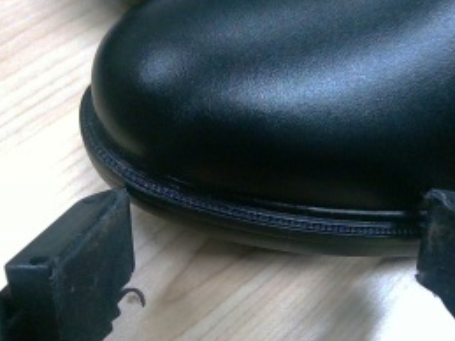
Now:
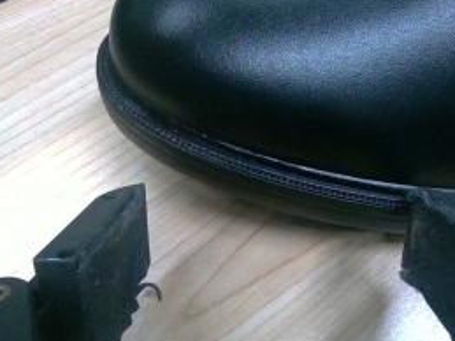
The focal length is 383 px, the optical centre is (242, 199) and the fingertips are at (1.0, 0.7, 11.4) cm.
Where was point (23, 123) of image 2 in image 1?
out of view
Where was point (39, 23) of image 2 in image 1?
[2, 19]
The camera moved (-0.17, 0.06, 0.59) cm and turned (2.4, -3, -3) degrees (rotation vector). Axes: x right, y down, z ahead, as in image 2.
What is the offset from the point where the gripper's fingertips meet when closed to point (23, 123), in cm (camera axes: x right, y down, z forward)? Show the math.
Match in image 1: out of view, so can't triangulate
Depth ~ 13.9 cm
Right of the camera = (x - centre x) * depth / focal length = (23 - 242) * 13.9 / 383 = -7.9 cm
Down from the camera = (y - centre y) * depth / focal length = (123 - 199) * 13.9 / 383 = -2.8 cm
From the fingertips = (right, down, depth) - fingertips = (-7.9, -2.8, 13.9) - (1.0, 0.7, 11.4) = (-8.9, -3.5, 2.5) cm
Would the fingertips close on that exact spot? no
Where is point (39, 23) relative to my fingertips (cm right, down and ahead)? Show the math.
Match in image 1: (2, 19)
Lens distortion: small
Without the rotation = (2, 19) rotated by (-2.4, 3, 3) degrees = (42, 32)
Parallax in y = 32 - 23 = 9 px, too small to triangulate
Depth ~ 16.4 cm
Right of the camera = (x - centre x) * depth / focal length = (39 - 242) * 16.4 / 383 = -8.7 cm
Down from the camera = (y - centre y) * depth / focal length = (23 - 199) * 16.4 / 383 = -7.5 cm
From the fingertips = (right, down, depth) - fingertips = (-8.7, -7.5, 16.4) - (1.0, 0.7, 11.4) = (-9.7, -8.2, 5.0) cm
Would the fingertips close on that exact spot? no
